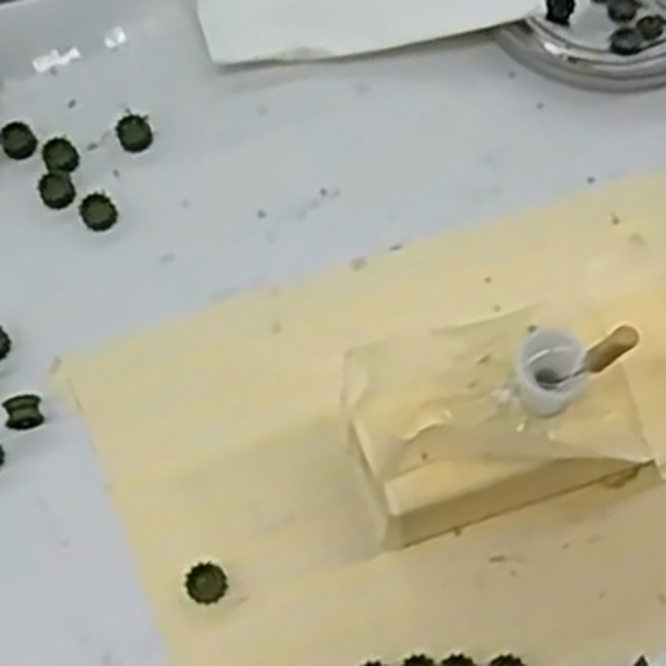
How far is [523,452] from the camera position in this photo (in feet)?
0.76

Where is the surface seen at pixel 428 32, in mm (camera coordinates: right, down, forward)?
(25, -79, 305)

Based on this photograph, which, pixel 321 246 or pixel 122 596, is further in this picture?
pixel 321 246

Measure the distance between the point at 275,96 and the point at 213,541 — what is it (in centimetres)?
11.8

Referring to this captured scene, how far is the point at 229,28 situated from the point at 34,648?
6.44 inches

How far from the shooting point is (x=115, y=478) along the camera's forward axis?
0.27 metres

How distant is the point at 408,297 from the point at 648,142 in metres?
0.08

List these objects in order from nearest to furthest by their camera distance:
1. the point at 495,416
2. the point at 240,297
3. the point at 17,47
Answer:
the point at 495,416
the point at 240,297
the point at 17,47

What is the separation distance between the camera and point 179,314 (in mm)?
286

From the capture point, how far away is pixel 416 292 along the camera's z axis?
0.28 m

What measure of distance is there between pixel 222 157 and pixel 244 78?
24 mm

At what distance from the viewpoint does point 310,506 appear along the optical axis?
10.45 inches

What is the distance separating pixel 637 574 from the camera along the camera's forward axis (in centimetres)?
25.7

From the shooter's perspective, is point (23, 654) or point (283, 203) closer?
point (23, 654)

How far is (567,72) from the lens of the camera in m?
0.31

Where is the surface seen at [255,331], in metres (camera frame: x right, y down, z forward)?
(-0.019, 0.000, 0.283)

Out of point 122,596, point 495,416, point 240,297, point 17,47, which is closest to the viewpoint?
point 495,416

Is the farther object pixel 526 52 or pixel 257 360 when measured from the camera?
pixel 526 52

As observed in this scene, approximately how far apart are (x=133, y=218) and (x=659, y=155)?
135 millimetres

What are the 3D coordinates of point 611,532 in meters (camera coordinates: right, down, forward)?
(0.063, 0.045, 0.261)

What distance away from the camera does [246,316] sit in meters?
0.28

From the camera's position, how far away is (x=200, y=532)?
10.40 inches

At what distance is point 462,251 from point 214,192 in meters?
0.07
